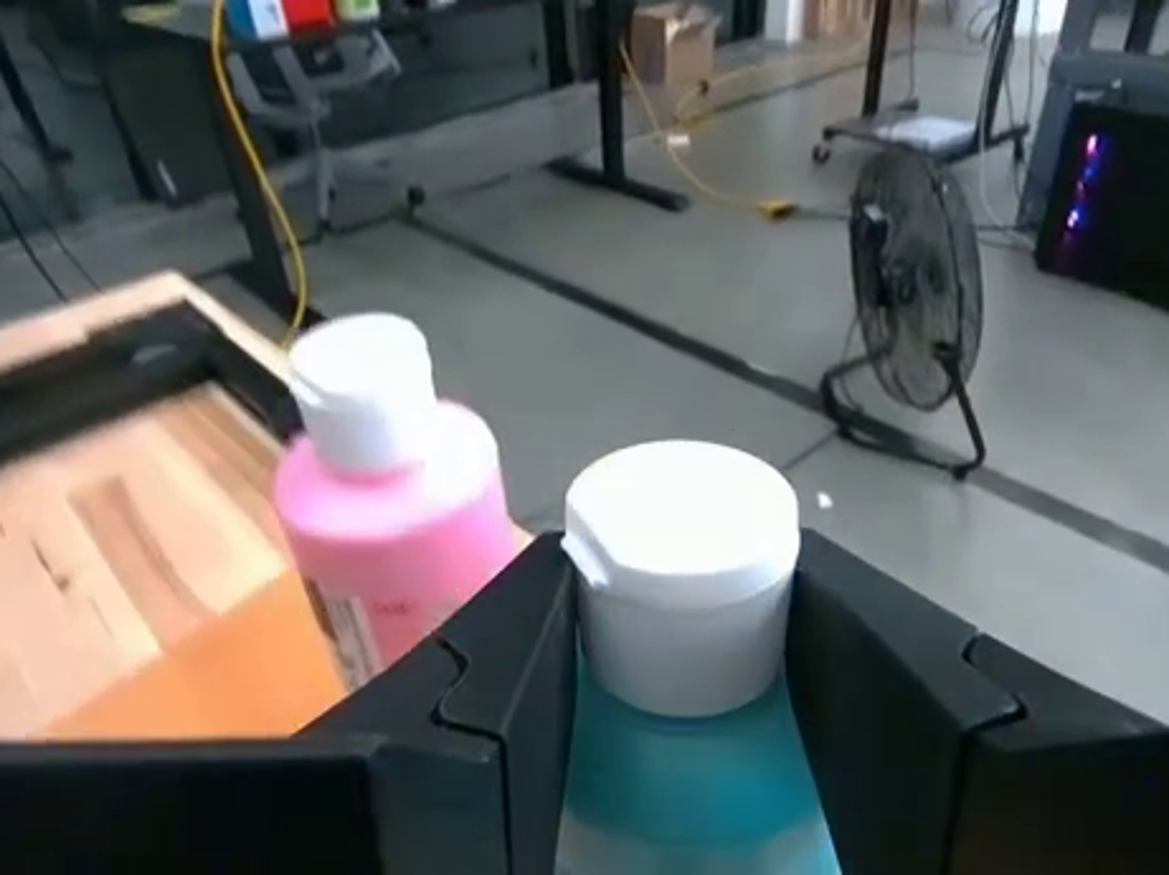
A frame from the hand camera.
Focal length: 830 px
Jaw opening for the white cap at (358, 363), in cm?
Around 2.6 centimetres, I'd say.
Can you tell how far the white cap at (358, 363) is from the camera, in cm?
It's about 16.4 centimetres away.
